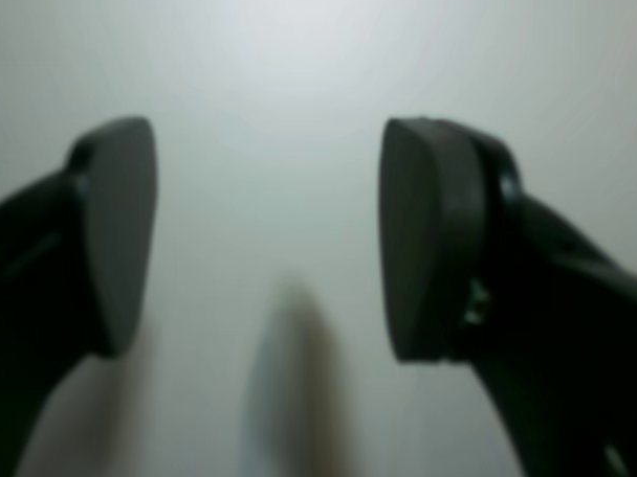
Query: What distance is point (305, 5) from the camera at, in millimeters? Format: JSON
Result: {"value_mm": 185}
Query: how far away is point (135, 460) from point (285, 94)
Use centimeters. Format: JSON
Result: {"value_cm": 12.5}
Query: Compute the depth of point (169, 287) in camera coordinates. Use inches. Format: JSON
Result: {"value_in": 7.1}
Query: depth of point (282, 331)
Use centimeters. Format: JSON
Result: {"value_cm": 18.2}
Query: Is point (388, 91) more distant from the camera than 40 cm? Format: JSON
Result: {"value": false}
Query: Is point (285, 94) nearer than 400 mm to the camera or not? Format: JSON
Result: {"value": true}
